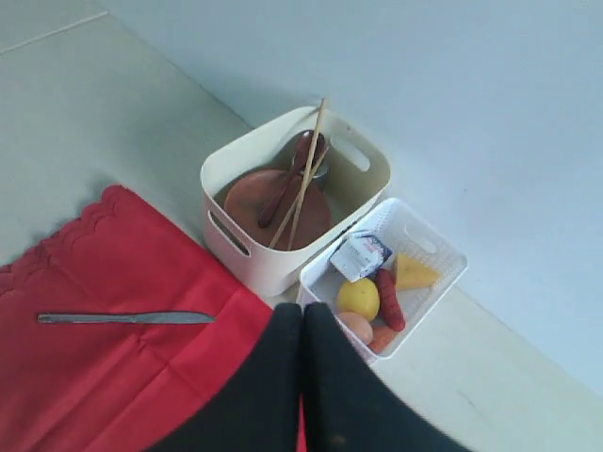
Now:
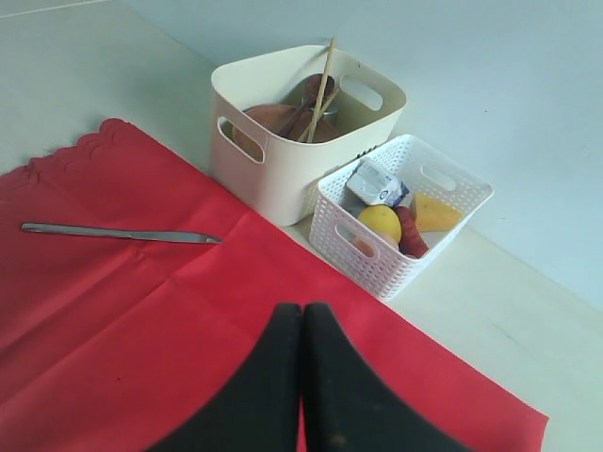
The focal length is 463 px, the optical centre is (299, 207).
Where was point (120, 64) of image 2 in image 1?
[118, 106]
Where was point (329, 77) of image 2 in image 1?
[319, 136]
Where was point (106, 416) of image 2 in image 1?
out of view
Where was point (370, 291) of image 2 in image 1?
hidden
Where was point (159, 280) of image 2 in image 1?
[159, 367]
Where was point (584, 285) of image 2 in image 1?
[549, 346]
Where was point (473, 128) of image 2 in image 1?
[453, 203]
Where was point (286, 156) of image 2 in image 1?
[269, 259]
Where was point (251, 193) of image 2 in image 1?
[241, 274]
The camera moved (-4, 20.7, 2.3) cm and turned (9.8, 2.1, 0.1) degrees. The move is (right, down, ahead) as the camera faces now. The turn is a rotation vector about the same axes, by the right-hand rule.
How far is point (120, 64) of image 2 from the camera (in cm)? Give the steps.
In image 1: (118, 106)
Lens distortion: small
Without the rotation = (118, 106) rotated by (-9.8, -2.1, -0.1) degrees = (102, 186)
Shift in y = 186 - 64 = 122 px
Pixels from centre = 186 - 207 = -21 px
Depth = (focal length × move down - pixels from centre × move ahead) / shift = (463 × 20.7 - (-21) × 2.3) / 122 = (9584.1 - (-48.3)) / 122 = 9632.4 / 122 = 79.0 cm
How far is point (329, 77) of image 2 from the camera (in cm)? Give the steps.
In image 1: (319, 136)
Lens distortion: small
Without the rotation = (319, 136) rotated by (-9.8, -2.1, -0.1) degrees = (302, 216)
Shift in y = 216 - 77 = 139 px
Pixels from centre = 216 - 207 = 9 px
Depth = (focal length × move down - pixels from centre × move ahead) / shift = (463 × 20.7 - 9 × 2.3) / 139 = (9584.1 - 20.7) / 139 = 9563.4 / 139 = 68.8 cm
